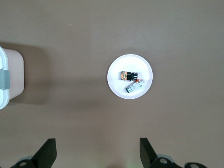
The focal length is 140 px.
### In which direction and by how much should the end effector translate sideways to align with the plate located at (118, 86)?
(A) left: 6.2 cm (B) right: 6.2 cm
(B)

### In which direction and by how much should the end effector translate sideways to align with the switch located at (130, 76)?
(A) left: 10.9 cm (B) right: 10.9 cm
(B)

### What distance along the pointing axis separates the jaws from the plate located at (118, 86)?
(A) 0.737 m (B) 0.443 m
(B)

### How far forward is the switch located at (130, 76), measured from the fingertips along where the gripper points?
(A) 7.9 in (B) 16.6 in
(B)

